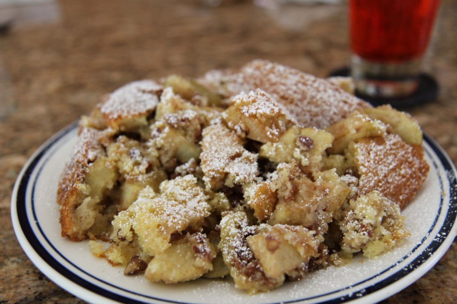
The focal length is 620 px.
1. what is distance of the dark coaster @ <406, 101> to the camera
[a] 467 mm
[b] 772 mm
a
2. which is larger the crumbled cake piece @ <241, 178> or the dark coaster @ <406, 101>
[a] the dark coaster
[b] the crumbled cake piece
b
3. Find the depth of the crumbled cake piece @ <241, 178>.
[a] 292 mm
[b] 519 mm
a
